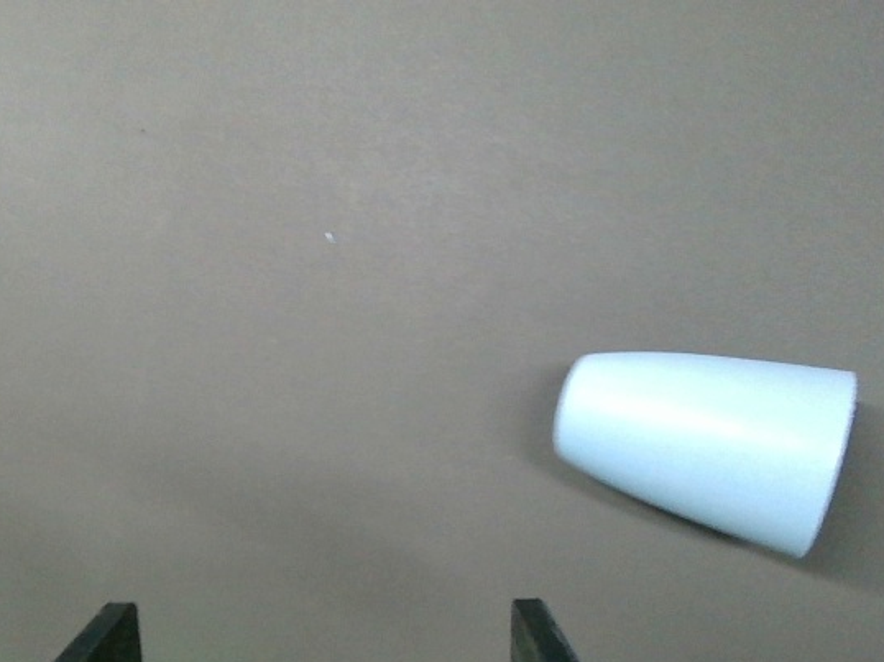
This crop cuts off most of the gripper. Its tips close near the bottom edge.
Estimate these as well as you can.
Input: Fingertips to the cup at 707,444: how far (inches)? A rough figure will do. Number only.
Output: 7
